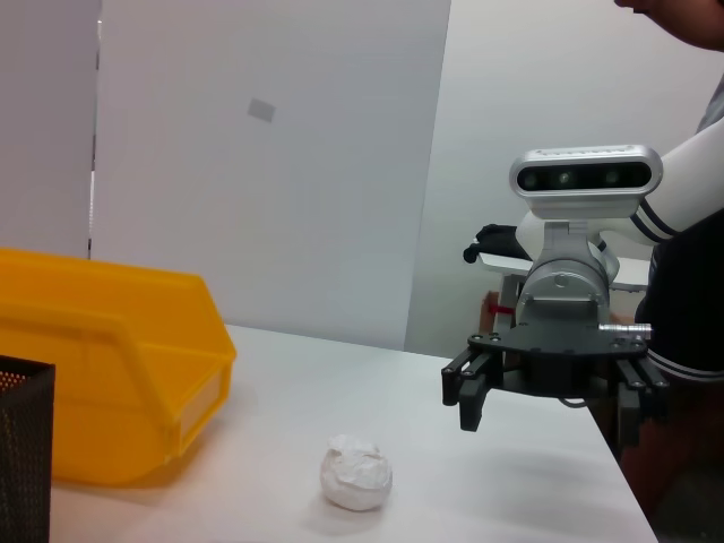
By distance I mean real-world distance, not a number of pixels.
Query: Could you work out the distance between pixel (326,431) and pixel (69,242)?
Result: 42.8 centimetres
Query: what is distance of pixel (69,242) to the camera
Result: 81.1 centimetres
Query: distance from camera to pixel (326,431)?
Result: 56.8 centimetres
